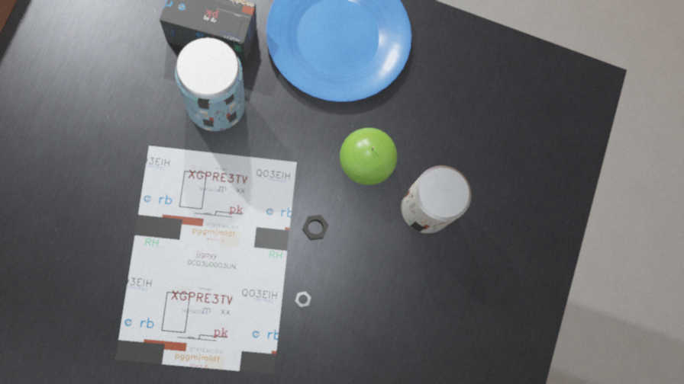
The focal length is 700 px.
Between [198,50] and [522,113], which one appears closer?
[198,50]

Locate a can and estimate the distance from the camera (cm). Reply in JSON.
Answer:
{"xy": [436, 200], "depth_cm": 90.3}

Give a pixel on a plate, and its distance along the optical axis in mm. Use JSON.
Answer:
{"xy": [339, 45], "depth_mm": 1050}

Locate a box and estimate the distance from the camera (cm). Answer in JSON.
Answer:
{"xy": [211, 23], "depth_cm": 96.4}

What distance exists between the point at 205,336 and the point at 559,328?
496mm

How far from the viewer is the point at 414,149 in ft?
3.38

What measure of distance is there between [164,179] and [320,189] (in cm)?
22.0

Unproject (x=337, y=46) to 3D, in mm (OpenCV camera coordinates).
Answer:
(-6, -219, 1049)

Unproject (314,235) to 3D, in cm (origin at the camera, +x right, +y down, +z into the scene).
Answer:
(-3.9, 6.0, 97.1)

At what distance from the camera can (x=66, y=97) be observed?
0.99 meters

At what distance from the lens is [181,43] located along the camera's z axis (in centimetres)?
101.9

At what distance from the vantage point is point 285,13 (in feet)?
3.42

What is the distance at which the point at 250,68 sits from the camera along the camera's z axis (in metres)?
1.03

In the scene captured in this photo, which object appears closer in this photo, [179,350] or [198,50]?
[198,50]

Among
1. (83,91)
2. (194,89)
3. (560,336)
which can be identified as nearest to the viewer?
(194,89)

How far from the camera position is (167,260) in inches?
37.78

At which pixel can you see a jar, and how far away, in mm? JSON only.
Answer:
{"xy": [211, 84], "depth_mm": 871}

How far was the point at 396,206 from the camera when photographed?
1009 mm

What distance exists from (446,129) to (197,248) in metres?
0.40

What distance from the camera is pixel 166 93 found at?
101.1 centimetres

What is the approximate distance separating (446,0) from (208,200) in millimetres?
1327
